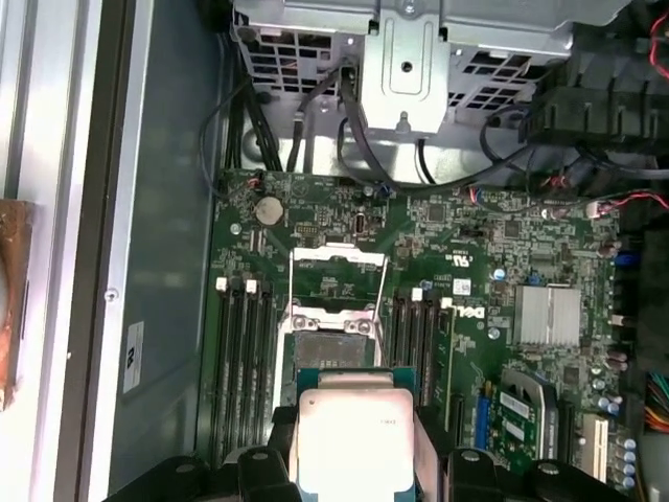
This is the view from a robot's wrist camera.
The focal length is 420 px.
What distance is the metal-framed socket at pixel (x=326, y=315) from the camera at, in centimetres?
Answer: 29.2 centimetres
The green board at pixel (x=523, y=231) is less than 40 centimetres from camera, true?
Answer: yep
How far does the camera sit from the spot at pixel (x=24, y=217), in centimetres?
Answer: 30.8 centimetres
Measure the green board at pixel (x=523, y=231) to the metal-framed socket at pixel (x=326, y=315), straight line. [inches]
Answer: 6.3 inches
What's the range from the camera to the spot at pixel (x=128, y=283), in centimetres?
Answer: 15.4 centimetres
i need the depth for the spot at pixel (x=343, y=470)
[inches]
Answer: 5.9 inches
